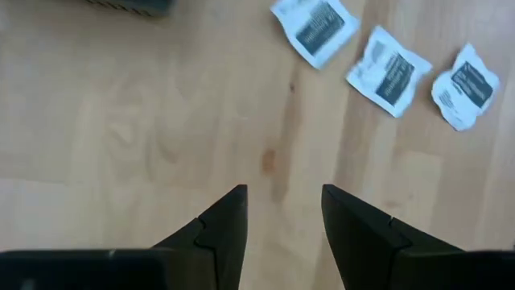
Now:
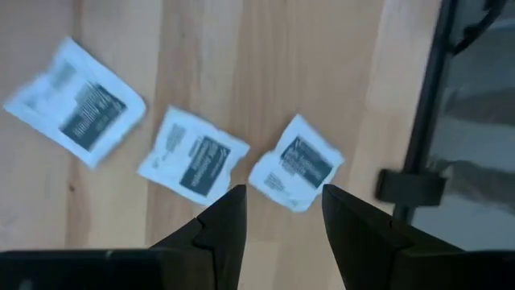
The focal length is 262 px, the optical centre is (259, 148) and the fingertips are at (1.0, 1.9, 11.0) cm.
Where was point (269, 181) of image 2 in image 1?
[443, 97]
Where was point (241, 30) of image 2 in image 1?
out of view
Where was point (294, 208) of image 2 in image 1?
[459, 126]
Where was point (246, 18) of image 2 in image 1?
out of view
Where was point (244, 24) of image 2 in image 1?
out of view
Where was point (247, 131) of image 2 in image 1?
[427, 54]
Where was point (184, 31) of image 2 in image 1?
out of view
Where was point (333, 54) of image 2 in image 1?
out of view
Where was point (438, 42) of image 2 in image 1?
out of view
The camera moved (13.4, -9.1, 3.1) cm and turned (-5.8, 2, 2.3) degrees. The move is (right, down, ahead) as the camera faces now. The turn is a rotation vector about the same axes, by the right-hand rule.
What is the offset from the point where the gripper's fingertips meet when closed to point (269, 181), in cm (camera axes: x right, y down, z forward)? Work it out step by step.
Same point in image 1: (443, 97)
Lens distortion: small
With the camera's turn undone = (443, 97) rotated by (5.8, -2, -2.3) degrees = (432, 63)
Shift in x = 432 - 269 = 163 px
Pixels from centre = 432 - 259 = 173 px
Depth = (focal length · move right - pixels from centre · move ahead) / shift = (262 · 13.4 - 173 · 3.1) / 163 = (3510.8 - 536.3) / 163 = 2974.5 / 163 = 18.2 cm
Right of the camera = (x - centre x) · depth / focal length = (269 - 259) · 18.2 / 262 = 0.7 cm
Down from the camera = (y - centre y) · depth / focal length = (181 - 148) · 18.2 / 262 = 2.3 cm
From the fingertips = (right, down, depth) - fingertips = (0.7, 2.3, 18.2) - (1.0, 1.9, 11.0) = (-0.3, 0.4, 7.2) cm
Would the fingertips close on that exact spot? no
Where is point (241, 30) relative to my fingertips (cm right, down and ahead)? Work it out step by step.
Same point in image 1: out of view, so can't triangulate
Estimated depth ≈ 16.3 cm
Right of the camera = (x - centre x) · depth / focal length = (241 - 259) · 16.3 / 262 = -1.1 cm
Down from the camera = (y - centre y) · depth / focal length = (30 - 148) · 16.3 / 262 = -7.3 cm
From the fingertips = (right, down, depth) - fingertips = (-1.1, -7.3, 16.3) - (1.0, 1.9, 11.0) = (-2.1, -9.2, 5.3) cm
Would the fingertips close on that exact spot? no
